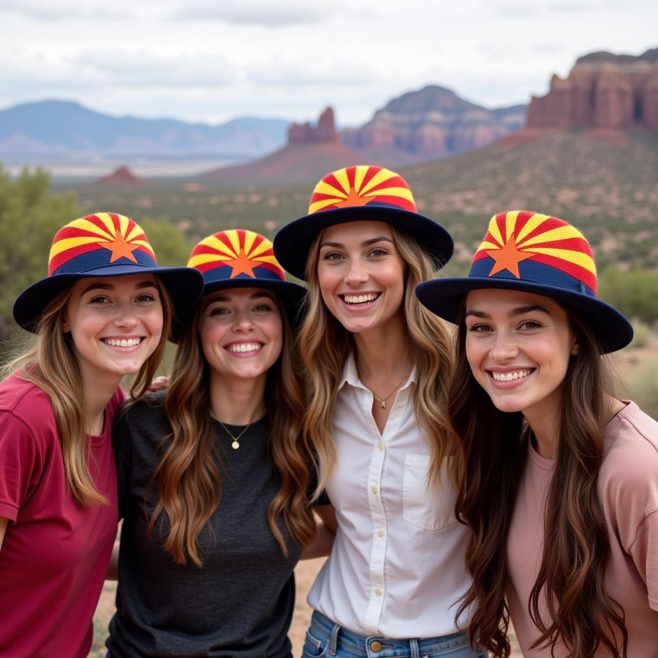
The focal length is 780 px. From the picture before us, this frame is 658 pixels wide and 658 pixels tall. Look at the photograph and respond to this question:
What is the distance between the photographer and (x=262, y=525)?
3.20m

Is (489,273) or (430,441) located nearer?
(489,273)

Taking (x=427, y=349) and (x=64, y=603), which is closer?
(x=64, y=603)

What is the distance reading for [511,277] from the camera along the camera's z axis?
8.36 ft

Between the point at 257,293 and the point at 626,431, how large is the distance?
5.47 feet

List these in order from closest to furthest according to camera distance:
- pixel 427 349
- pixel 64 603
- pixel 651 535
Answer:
pixel 651 535 → pixel 64 603 → pixel 427 349

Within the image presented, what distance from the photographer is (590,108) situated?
7388 centimetres

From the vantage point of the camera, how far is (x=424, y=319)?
3.29 meters

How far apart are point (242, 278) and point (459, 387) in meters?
1.04

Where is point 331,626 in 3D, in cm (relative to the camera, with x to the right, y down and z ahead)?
(1, 123, 324)

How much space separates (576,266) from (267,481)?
1.56 m

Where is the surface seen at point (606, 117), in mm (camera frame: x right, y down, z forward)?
(24649, -18765, 69438)

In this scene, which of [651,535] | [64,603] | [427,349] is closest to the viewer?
[651,535]

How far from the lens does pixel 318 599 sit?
10.9 ft

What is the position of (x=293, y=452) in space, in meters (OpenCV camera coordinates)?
(-0.15, 0.52, 3.31)

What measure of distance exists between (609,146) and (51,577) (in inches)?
2625

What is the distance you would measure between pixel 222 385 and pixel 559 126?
7635 cm

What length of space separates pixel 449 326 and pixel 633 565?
1.30 metres

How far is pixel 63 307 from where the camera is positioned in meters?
3.01

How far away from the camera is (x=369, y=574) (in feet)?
10.3

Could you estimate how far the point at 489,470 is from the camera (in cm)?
290

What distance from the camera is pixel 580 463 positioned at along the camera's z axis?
2.50 m

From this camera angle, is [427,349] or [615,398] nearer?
[615,398]
